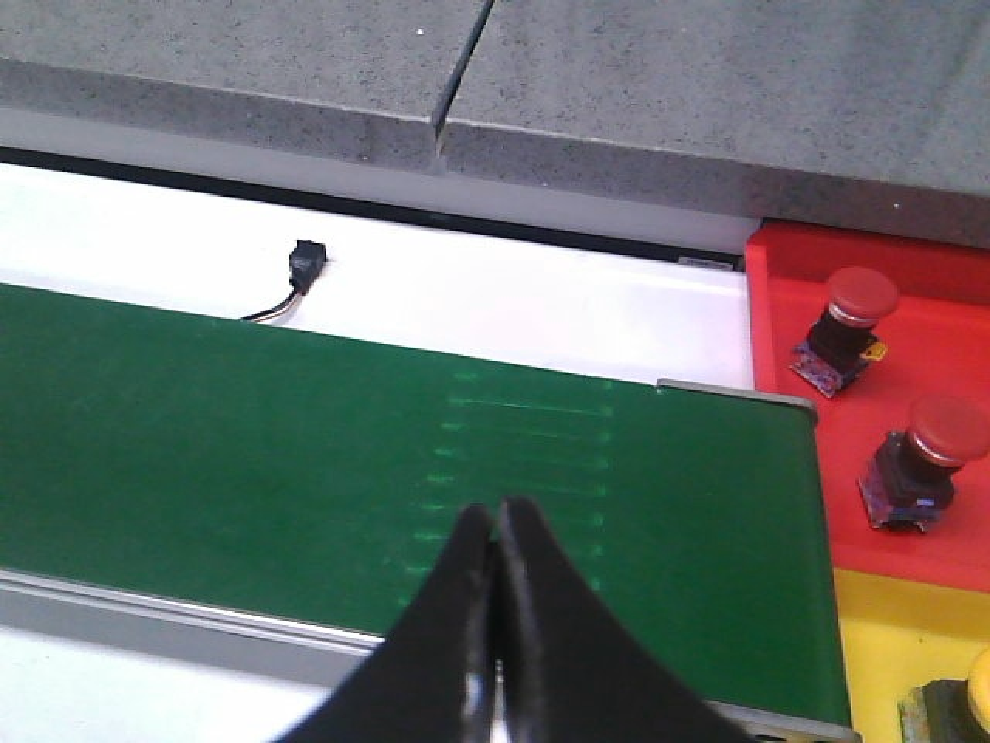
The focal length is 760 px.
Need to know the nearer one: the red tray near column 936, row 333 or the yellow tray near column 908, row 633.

Going with the yellow tray.

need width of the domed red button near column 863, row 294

That'd be about 0.036 meters.

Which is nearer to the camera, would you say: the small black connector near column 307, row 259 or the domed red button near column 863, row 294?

It looks like the domed red button is nearer.

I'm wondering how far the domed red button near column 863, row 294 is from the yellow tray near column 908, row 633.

Close to 0.175 meters.

